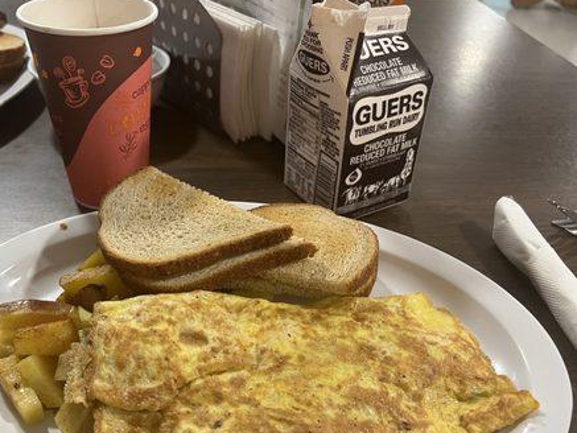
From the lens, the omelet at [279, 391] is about 42.1 centimeters away.
